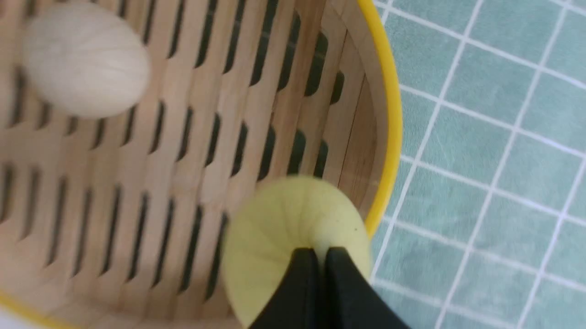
What's the distance to the surface at column 82, row 192 from the camera position in centimetres? Tell me briefly. Estimated at 21.3cm.
Give me the range from the camera to the surface at column 335, row 80. Give it in centimetres. Tell me briefly. Its depth is about 20.5cm.
please estimate depth for the surface at column 488, row 310
Give it in centimetres. Tell me briefly. 25.2cm from the camera.
From where this photo was taken, how far away is the surface at column 495, row 269 in centimetres? Tell me briefly. Roughly 25.1cm from the viewpoint.
what is distance of the surface at column 129, row 163 to the camera
Give it in centimetres. Tell me briefly. 21.3cm.
From where this photo was taken, how far away is the surface at column 34, row 249 in centimetres? Tell me briefly. 21.3cm from the camera.
In this photo, does the surface at column 315, row 53 lie less than 30cm from the point the shot was taken from? True or false? true
